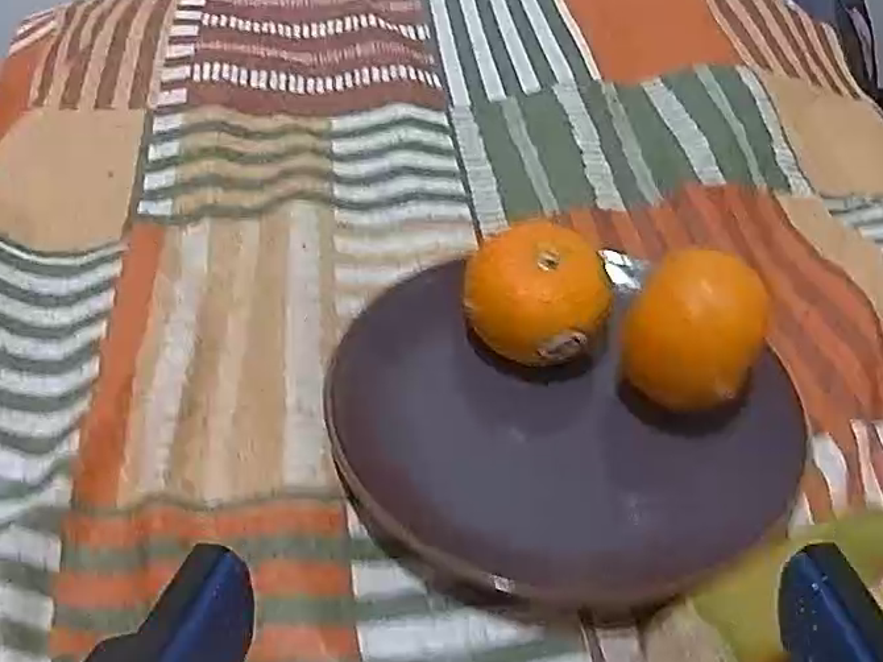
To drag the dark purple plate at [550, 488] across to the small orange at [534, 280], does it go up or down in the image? up
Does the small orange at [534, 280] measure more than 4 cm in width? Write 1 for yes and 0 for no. 1
